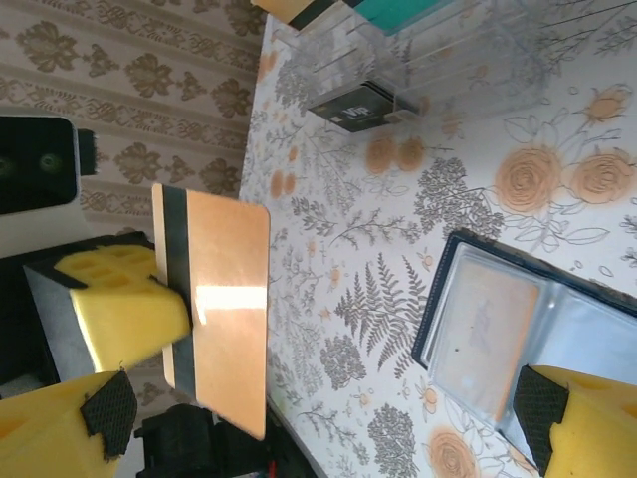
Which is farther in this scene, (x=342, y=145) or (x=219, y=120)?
(x=219, y=120)

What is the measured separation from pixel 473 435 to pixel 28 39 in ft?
2.324

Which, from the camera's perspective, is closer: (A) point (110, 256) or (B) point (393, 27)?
(A) point (110, 256)

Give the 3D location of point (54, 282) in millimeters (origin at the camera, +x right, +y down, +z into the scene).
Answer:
(-98, 16, 140)

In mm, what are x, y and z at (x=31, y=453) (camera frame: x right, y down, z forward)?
(-46, 34, 62)

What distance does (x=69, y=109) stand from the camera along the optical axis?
575mm

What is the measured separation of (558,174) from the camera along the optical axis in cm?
22.0

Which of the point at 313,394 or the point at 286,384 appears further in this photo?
the point at 286,384

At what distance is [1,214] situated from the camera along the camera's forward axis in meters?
0.161

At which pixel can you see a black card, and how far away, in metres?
(361,106), 0.326 metres

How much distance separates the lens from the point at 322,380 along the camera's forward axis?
406mm

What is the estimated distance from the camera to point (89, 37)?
0.569 meters

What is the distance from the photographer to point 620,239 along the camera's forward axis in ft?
0.631

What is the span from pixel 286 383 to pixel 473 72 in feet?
1.267

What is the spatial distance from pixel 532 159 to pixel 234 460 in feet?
1.402

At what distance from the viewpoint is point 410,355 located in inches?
12.03

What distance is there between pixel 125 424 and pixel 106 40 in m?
0.661

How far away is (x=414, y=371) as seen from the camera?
0.300 metres
